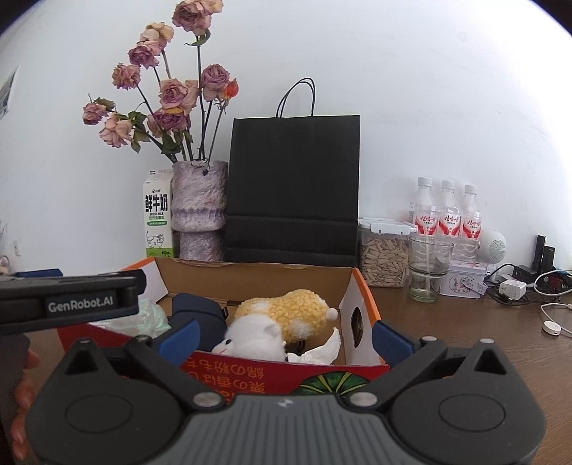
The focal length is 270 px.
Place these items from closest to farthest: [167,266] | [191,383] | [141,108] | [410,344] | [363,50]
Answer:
[191,383]
[410,344]
[167,266]
[363,50]
[141,108]

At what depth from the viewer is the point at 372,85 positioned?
0.49m

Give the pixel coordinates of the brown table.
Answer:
[447,336]

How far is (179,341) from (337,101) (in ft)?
1.94

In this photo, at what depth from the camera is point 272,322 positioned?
0.24 metres

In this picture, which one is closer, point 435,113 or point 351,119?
point 351,119

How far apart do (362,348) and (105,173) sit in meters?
0.84

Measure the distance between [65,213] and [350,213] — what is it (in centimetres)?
98.7

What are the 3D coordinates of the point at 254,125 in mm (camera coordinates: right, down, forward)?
(-63, -261, 472)

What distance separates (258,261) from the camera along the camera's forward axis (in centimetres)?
51.6

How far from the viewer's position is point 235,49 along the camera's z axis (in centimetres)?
51.4

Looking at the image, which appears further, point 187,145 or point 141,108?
point 141,108

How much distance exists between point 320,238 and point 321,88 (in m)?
0.35

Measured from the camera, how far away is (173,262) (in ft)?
1.32

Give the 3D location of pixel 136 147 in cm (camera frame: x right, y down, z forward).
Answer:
(-31.1, -22.9, 45.1)

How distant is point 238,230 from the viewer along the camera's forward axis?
51.0cm

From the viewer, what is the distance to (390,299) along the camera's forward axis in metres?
0.44

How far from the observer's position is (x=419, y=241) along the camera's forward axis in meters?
0.44

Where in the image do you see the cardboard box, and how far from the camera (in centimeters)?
(257, 275), 39.1 centimeters
